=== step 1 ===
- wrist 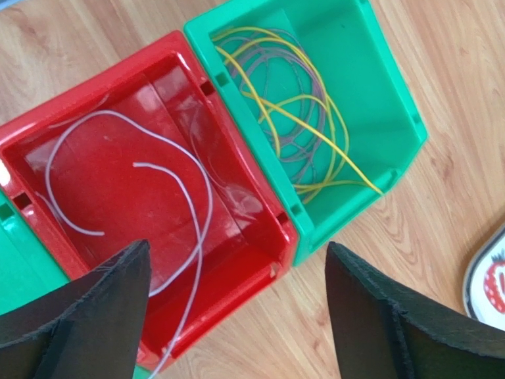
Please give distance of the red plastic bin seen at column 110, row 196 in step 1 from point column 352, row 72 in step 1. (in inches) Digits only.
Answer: 7.7
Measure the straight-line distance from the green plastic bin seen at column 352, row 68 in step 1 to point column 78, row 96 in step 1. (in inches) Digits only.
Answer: 7.6
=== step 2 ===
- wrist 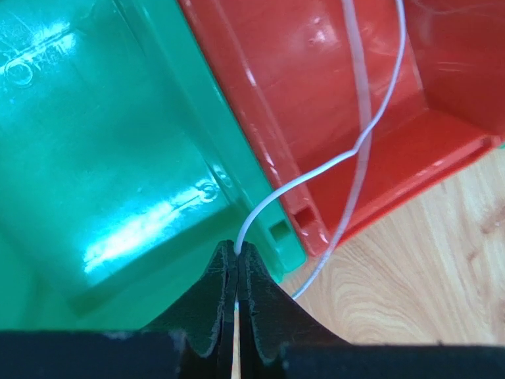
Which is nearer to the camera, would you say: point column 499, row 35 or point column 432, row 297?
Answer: point column 499, row 35
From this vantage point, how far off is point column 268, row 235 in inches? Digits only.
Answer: 5.7
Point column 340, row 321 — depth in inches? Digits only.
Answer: 10.8
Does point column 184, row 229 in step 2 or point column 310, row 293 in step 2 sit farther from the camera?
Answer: point column 310, row 293 in step 2
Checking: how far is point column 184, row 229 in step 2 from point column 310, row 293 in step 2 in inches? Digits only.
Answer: 3.6
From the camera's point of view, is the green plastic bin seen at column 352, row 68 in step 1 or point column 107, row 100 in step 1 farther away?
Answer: green plastic bin seen at column 352, row 68 in step 1
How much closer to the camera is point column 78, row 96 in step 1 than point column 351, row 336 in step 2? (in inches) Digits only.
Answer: 2.8
